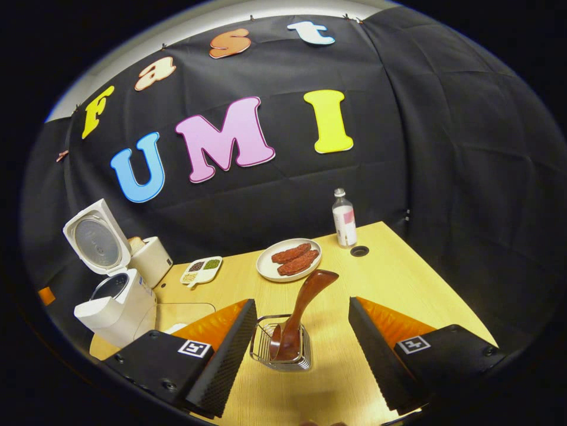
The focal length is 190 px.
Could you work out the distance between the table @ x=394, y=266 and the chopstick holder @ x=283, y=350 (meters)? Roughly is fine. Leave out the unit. 0.35
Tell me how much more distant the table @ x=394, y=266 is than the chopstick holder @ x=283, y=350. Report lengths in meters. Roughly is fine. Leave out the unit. 0.20
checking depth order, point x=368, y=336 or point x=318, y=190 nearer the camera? point x=368, y=336
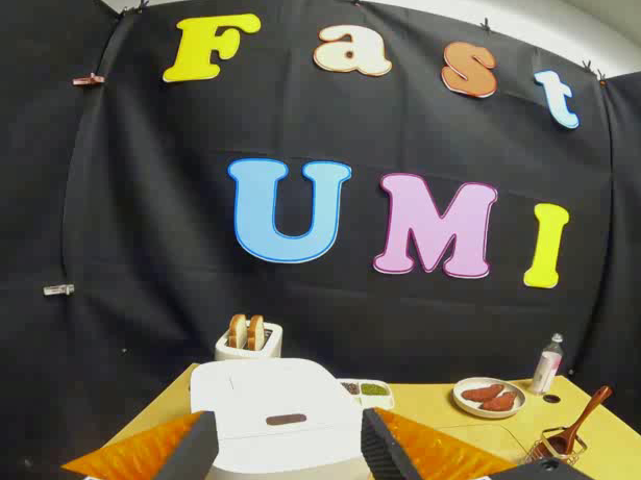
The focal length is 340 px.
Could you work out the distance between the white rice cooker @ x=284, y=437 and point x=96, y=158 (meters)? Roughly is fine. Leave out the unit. 0.97
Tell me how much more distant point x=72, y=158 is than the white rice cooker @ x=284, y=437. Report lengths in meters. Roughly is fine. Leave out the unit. 0.46
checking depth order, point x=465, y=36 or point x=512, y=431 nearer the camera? point x=512, y=431
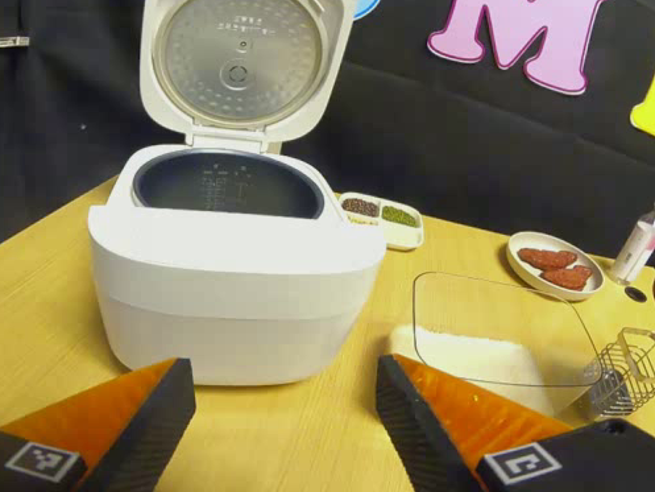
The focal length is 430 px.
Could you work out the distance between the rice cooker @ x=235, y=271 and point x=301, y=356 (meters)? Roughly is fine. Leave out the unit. 0.12
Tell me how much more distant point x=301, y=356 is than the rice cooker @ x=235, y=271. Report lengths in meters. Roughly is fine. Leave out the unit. 0.08
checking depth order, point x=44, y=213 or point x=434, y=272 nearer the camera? point x=434, y=272
